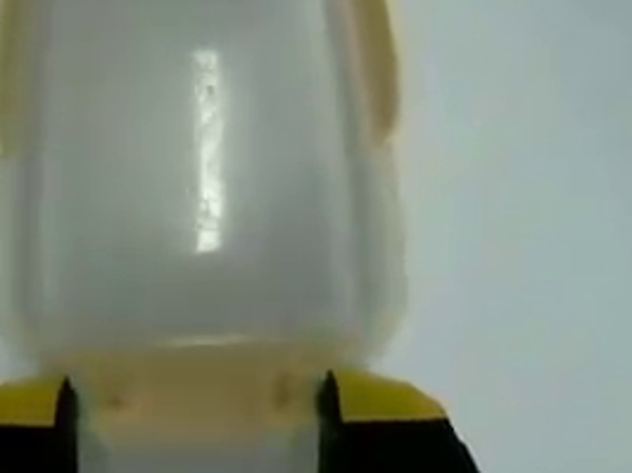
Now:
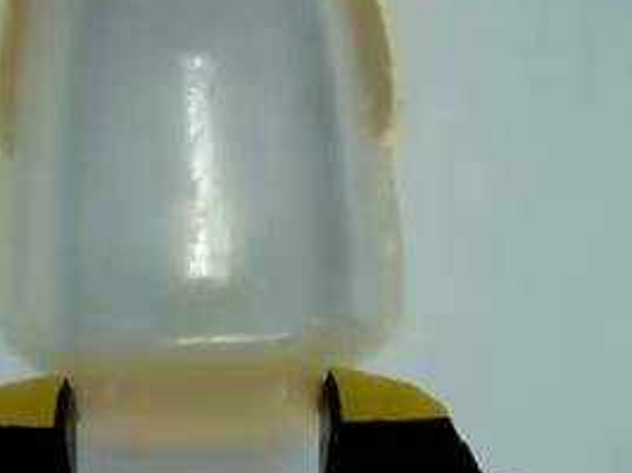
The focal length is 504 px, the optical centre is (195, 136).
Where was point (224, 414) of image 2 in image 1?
moved
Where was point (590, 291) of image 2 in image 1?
out of view
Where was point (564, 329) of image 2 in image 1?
out of view
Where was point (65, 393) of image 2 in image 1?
on the gripper
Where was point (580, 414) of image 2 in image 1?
out of view
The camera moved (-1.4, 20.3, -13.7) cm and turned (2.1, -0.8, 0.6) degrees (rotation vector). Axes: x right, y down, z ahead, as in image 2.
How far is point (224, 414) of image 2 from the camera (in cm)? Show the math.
Same point in image 1: it moved, so can't triangulate
Depth ~ 11.8 cm
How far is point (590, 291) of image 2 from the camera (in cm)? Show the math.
Same point in image 1: out of view, so can't triangulate
Depth ~ 17.8 cm
